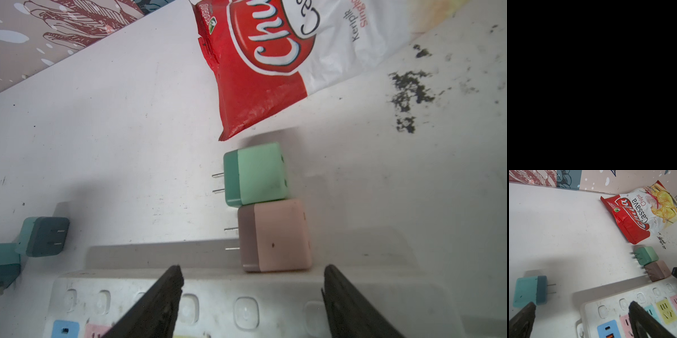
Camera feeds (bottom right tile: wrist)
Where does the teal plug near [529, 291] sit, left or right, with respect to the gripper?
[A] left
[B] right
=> A
